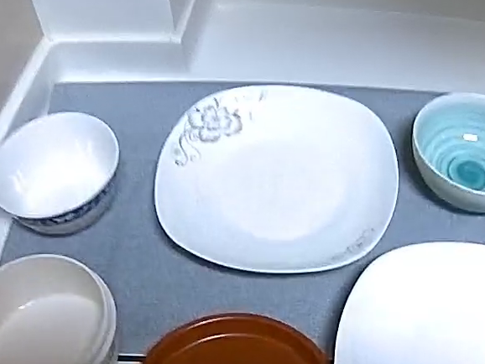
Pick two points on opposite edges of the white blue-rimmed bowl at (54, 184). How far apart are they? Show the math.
Real span ≈ 11.6 cm
Edge pixels: (8, 215), (103, 121)
Span in the image = √((103 − 8)² + (215 − 121)²) = 134 px
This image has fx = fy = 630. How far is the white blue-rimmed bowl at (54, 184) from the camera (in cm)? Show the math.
Depth = focal length × real span ÷ span in the image = 630 × 11.6 ÷ 134 = 54.5 cm
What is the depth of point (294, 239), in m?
0.515
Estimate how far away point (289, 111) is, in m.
0.582
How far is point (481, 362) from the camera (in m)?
0.449
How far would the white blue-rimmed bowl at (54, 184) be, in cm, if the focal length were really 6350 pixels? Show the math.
Depth = focal length × real span ÷ span in the image = 6350 × 11.6 ÷ 134 = 549.7 cm
